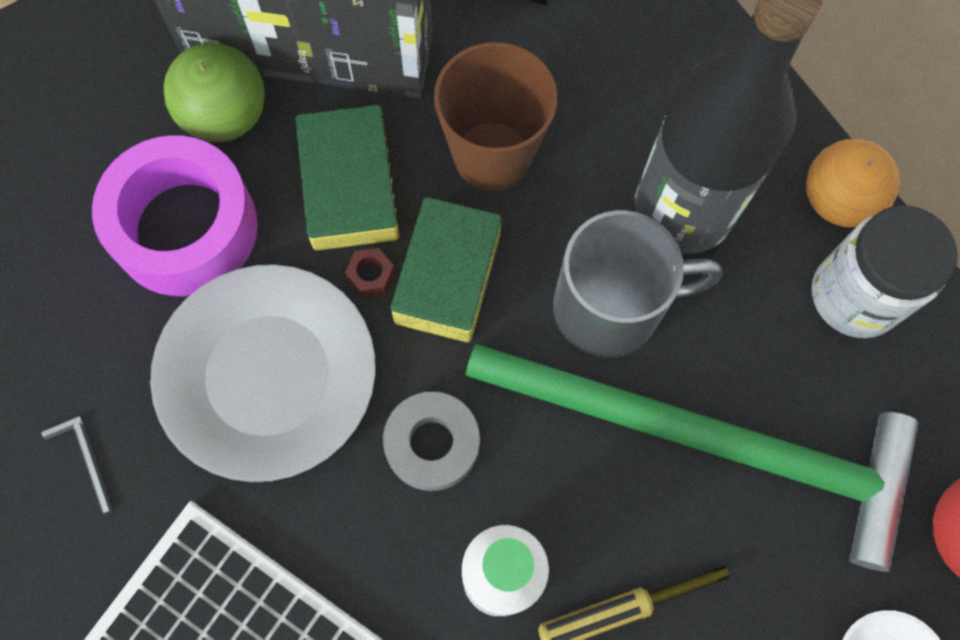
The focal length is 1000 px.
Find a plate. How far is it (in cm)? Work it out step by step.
Location: (262, 373)
Edges: (151, 373), (374, 373)
Apparent span = 374 - 151 = 223 px
True span ≈ 16.3 cm
Distance from the camera = focal length × true span / apparent span = 1000 × 16.3 / 223 = 73.1 cm
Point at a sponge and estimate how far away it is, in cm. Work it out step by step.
Location: (446, 269)
Edges: (428, 331), (463, 206)
Apparent span = √((463 - 428)² + (331 - 206)²) = 130 px
True span ≈ 9.8 cm
Distance from the camera = focal length × true span / apparent span = 1000 × 9.8 / 130 = 75.4 cm
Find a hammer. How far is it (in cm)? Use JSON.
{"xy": [736, 444], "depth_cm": 71.5}
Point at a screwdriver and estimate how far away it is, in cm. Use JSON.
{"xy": [621, 609], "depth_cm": 68.4}
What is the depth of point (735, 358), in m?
0.76
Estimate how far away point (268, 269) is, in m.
0.76
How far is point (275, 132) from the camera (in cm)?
81.1
